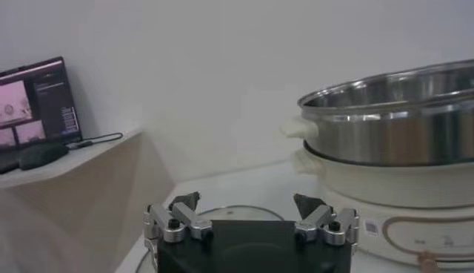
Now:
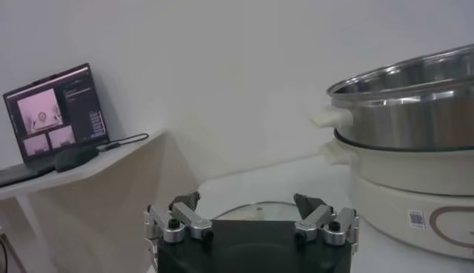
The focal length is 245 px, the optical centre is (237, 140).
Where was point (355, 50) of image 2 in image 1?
[331, 62]
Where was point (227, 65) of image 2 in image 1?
[207, 68]
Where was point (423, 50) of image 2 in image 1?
[392, 67]
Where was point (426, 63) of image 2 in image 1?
[390, 80]
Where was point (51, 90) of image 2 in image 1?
[20, 82]
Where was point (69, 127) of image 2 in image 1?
[39, 122]
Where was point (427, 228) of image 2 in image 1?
[380, 236]
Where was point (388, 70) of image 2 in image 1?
[356, 85]
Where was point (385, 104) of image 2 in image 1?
[349, 119]
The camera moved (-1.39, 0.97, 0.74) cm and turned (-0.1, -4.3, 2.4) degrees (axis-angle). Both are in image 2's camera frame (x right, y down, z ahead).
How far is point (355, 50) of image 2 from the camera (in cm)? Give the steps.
Same point in image 1: (331, 62)
Lens distortion: small
Without the rotation = (331, 62) rotated by (0.1, 4.3, -2.4) degrees = (349, 55)
Disparity in x = 349 - 355 = -6 px, too small to triangulate
Depth by eye ~ 64.6 cm
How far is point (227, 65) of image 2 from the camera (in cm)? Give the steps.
Same point in image 1: (207, 68)
Lens distortion: small
Without the rotation = (207, 68) rotated by (0.1, 4.3, -2.4) degrees = (223, 69)
Disparity in x = 223 - 227 = -4 px, too small to triangulate
Depth by eye ~ 72.5 cm
